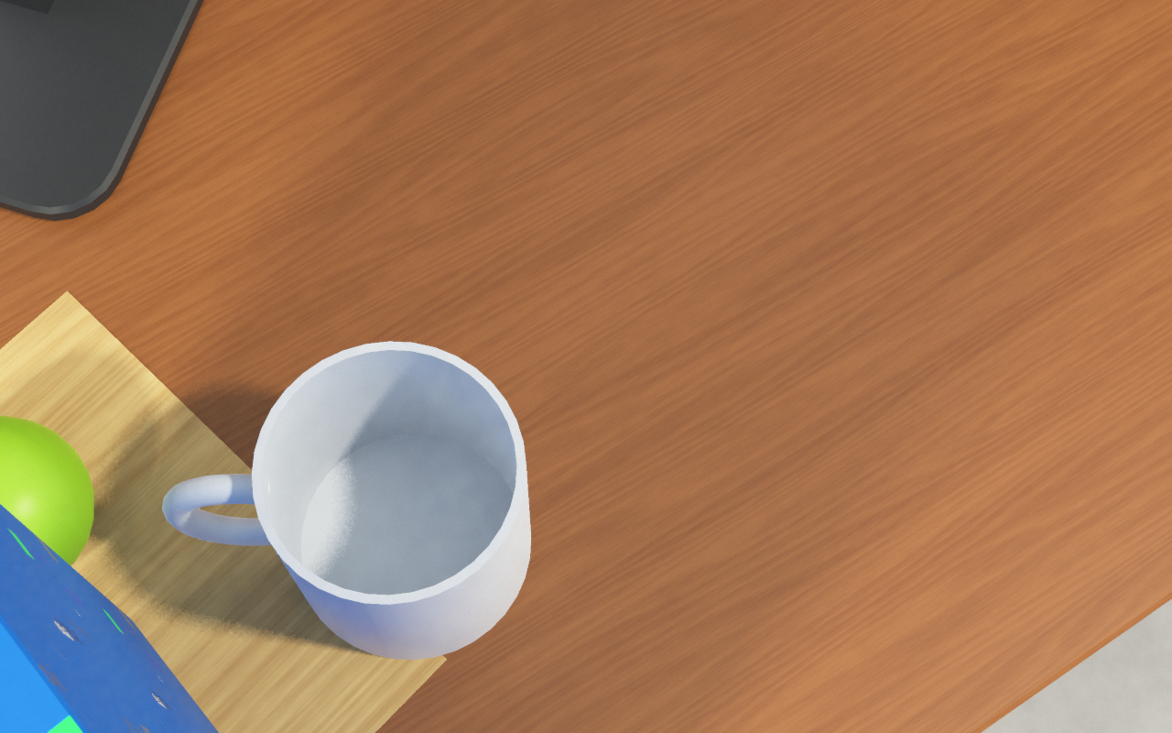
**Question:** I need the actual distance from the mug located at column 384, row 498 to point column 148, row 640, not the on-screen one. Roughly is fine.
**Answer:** approx. 10 centimetres

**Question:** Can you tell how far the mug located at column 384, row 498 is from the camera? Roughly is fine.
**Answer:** approx. 64 centimetres

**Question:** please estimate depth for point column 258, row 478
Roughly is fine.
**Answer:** approx. 55 centimetres

